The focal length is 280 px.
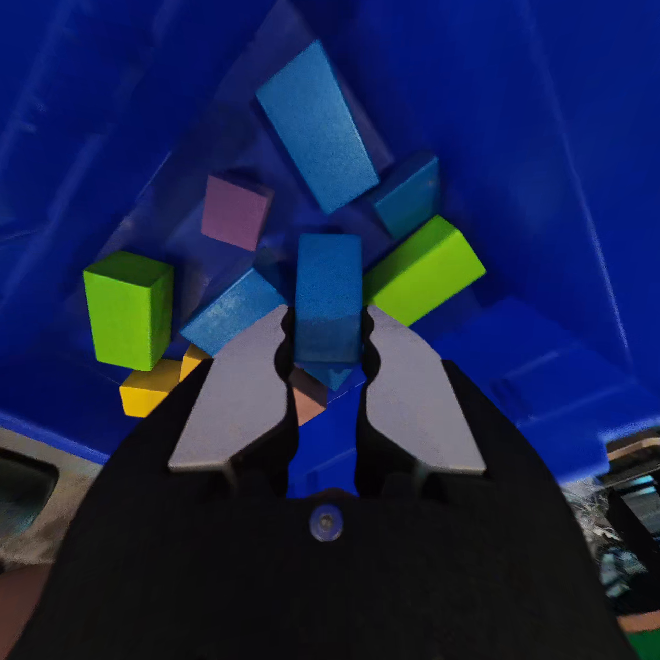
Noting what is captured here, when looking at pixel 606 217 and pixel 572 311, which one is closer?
pixel 606 217

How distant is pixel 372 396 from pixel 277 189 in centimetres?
11.6

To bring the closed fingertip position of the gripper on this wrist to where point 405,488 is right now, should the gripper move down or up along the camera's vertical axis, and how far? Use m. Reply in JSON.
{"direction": "down", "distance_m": 0.043}

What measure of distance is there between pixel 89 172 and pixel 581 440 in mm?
215

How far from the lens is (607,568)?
2.16 meters

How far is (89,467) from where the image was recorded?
0.934 feet

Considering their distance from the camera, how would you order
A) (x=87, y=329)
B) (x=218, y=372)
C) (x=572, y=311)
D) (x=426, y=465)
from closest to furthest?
(x=426, y=465) < (x=218, y=372) < (x=572, y=311) < (x=87, y=329)

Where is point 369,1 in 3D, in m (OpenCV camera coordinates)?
(0.014, -0.115, 0.097)

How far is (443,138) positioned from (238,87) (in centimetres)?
8.9

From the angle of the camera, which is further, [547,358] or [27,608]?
[27,608]

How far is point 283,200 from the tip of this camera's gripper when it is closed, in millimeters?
62

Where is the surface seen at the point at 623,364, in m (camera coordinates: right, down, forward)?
(0.124, 0.014, 0.117)

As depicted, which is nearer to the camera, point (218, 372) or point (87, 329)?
point (218, 372)

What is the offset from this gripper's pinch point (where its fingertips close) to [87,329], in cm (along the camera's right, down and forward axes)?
(-16.1, 1.0, 4.2)

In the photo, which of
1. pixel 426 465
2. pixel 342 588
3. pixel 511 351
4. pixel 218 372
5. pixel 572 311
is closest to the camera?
pixel 342 588

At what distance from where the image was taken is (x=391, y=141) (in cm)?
13.0

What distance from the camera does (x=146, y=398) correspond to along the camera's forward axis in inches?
7.13

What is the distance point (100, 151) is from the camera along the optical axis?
0.09 meters

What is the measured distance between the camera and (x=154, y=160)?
122 mm

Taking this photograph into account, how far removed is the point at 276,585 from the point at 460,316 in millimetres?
180

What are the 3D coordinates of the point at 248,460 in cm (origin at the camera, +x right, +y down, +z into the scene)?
(-1.9, 3.0, 6.4)

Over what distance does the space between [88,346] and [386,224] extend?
0.21 meters

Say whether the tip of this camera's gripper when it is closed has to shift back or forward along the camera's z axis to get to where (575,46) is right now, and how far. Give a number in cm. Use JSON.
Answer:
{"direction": "back", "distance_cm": 9.0}

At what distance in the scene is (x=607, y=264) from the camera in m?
0.09

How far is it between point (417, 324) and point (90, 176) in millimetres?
178

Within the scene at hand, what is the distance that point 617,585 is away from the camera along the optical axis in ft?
6.58

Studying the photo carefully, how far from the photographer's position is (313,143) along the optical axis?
11.3 centimetres
